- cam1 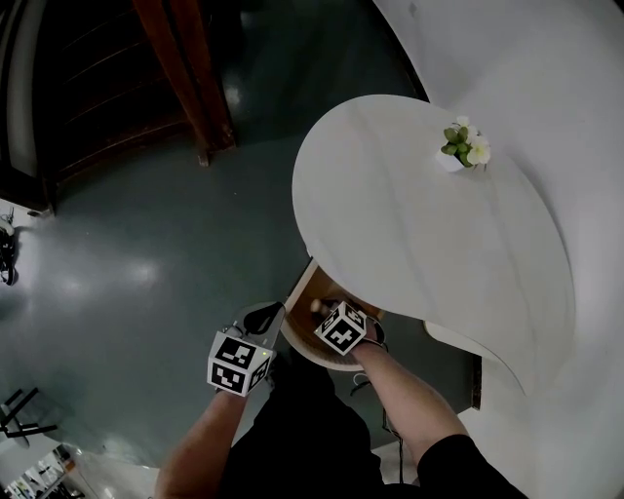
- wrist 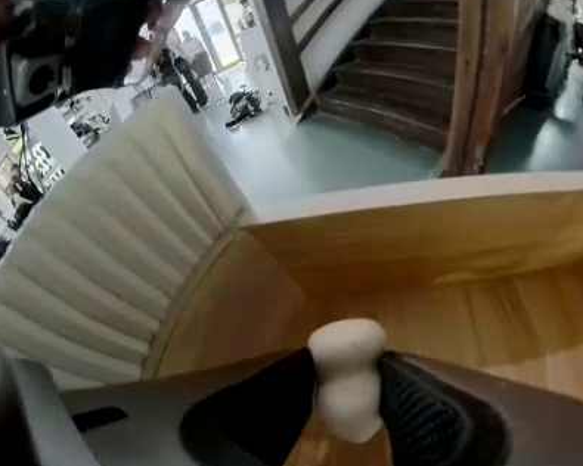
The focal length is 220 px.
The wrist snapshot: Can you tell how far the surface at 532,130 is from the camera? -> The camera sees the surface at 532,130 at a depth of 82.8 cm.
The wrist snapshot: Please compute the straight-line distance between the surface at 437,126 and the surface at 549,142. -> The distance from the surface at 437,126 to the surface at 549,142 is 83.2 cm.
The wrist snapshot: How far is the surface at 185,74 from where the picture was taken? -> From the lens, the surface at 185,74 is about 290.8 cm away.
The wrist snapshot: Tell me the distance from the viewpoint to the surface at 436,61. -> In camera coordinates, the surface at 436,61 has a depth of 96.8 cm.
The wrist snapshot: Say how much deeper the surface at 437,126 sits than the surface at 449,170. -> Seen from the camera, the surface at 437,126 lies further off than the surface at 449,170 by about 12.9 cm.
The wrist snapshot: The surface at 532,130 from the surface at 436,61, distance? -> Measured in 3D, the distance from the surface at 532,130 to the surface at 436,61 is 79.4 cm.
